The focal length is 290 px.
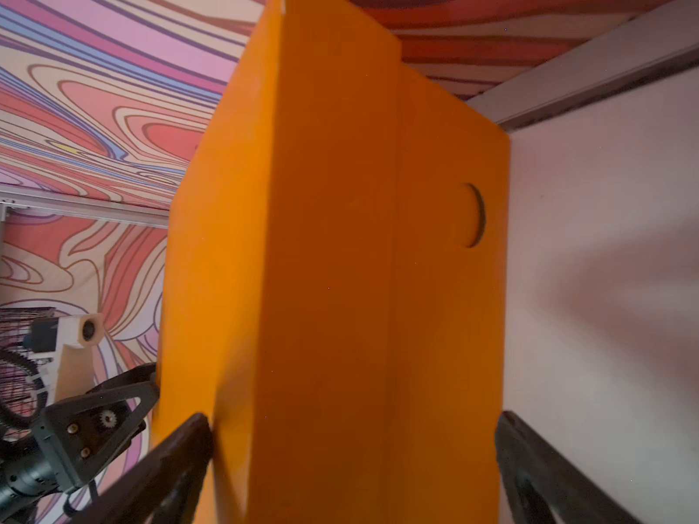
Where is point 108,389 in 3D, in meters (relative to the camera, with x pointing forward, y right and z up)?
(0.282, -0.226, -0.112)

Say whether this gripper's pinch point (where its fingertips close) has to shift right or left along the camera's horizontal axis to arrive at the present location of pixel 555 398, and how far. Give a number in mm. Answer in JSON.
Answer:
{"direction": "right", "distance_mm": 82}

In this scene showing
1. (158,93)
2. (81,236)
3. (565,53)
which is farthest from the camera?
(81,236)

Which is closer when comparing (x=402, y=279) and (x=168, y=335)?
(x=402, y=279)

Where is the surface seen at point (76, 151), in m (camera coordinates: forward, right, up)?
(0.380, -0.344, 0.131)

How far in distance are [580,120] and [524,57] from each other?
45 mm

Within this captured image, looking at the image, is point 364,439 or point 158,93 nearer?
point 364,439

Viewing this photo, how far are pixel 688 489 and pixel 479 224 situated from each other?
0.339ft

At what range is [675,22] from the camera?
102 mm

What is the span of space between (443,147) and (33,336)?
42.0cm

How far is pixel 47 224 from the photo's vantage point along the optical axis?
593mm

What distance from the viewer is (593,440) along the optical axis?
108 mm

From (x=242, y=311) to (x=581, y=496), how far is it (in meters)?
0.088

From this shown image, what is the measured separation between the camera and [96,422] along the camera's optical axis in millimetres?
277

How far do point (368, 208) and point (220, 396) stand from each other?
71mm

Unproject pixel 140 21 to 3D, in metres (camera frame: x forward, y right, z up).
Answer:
(0.167, -0.116, 0.125)

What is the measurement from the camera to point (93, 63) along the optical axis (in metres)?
0.210

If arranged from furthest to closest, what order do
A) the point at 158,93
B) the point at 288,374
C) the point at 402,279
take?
the point at 158,93, the point at 402,279, the point at 288,374

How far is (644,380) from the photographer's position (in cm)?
9.8

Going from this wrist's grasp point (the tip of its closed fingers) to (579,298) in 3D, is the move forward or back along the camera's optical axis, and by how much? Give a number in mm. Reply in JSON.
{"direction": "forward", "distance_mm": 20}

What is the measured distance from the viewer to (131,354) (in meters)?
0.662

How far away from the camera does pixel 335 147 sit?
86 mm

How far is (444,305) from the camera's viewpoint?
0.115 meters

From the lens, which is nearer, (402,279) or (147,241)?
(402,279)

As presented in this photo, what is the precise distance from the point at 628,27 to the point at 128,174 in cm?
56.1

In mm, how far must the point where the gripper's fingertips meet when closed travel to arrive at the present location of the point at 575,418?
88

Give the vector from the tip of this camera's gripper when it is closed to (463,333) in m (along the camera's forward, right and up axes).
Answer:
(0.026, 0.044, 0.023)
